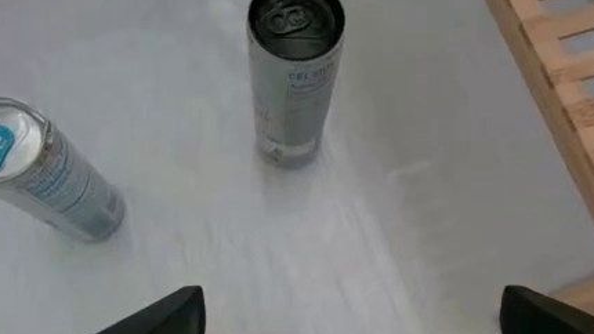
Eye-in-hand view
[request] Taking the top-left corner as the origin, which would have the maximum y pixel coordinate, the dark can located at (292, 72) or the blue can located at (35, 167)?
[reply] the blue can
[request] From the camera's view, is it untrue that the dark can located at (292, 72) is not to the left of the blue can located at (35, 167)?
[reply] no
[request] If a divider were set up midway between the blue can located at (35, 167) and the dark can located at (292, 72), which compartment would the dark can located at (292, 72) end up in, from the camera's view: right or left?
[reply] right
